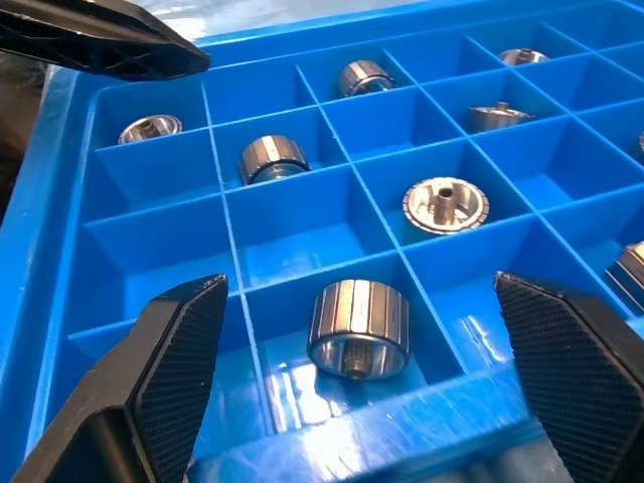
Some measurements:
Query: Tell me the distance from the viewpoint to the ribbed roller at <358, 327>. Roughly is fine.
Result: Roughly 0.12 m
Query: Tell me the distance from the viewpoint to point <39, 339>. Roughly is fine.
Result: Roughly 0.11 m
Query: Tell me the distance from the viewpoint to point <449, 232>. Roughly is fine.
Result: Roughly 0.16 m
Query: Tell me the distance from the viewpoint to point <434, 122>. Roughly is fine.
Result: Roughly 0.20 m
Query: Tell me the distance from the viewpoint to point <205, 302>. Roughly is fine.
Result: Roughly 0.09 m
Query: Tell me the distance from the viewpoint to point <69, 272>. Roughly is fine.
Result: Roughly 0.13 m
